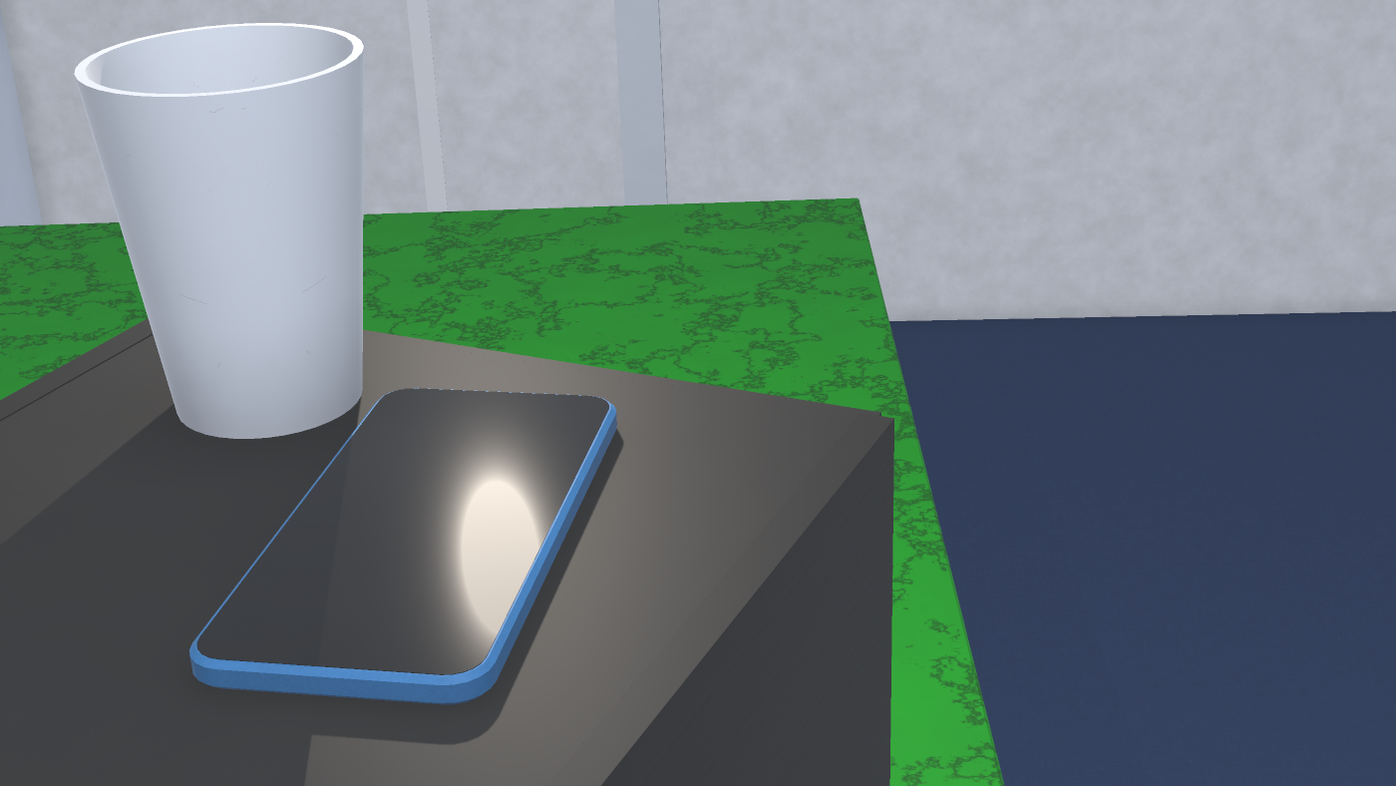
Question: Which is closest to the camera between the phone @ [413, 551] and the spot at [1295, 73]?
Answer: The phone @ [413, 551]

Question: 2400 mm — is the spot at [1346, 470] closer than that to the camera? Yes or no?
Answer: No

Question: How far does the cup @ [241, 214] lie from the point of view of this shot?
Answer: Roughly 534 mm

